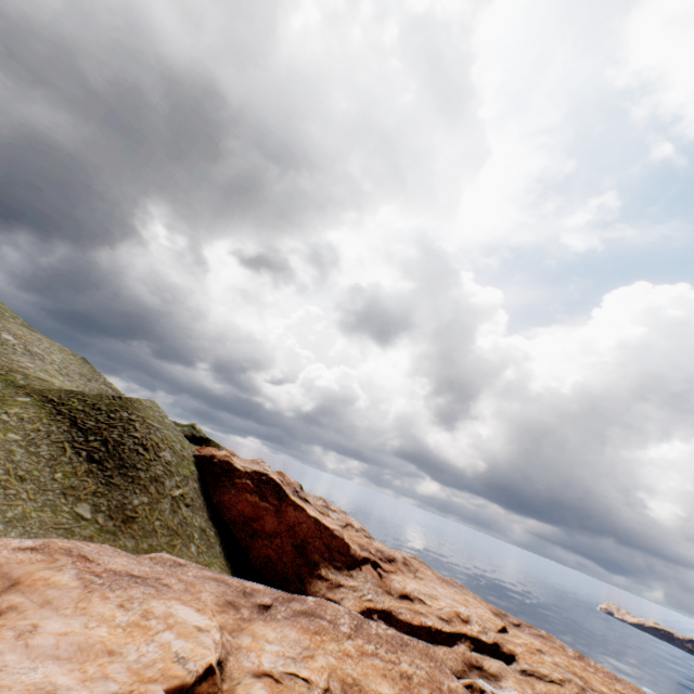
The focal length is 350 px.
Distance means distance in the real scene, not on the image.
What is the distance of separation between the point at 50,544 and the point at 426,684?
1003 inches

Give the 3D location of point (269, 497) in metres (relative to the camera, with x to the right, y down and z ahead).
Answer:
(-9.40, 18.21, 42.06)

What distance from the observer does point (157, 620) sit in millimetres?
18703

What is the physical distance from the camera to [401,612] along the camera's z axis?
37.4 meters

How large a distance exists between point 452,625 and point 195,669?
3339 centimetres

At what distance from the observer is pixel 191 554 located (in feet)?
99.9

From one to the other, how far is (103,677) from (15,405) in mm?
28826

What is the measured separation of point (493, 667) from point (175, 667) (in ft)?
86.7

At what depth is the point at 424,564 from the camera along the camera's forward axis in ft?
186

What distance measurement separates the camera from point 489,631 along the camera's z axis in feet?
126

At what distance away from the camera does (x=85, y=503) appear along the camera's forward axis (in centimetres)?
2722

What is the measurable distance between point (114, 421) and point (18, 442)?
858cm

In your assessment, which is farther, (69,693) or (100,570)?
(100,570)

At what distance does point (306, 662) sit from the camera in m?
21.8

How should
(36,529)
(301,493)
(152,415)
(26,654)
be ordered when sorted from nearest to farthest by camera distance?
(26,654), (36,529), (152,415), (301,493)

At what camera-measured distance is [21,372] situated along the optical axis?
41.9m

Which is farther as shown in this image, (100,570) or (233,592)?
(233,592)

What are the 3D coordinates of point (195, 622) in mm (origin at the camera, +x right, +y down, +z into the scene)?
(-8678, 15832, 19906)

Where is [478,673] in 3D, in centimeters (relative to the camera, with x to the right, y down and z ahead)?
(1051, 2609, 2769)

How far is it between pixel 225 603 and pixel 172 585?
3.74 metres

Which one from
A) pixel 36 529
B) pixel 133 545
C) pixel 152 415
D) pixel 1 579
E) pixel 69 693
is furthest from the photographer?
pixel 152 415

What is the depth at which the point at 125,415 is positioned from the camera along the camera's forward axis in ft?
125

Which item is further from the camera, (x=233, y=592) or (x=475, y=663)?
(x=475, y=663)
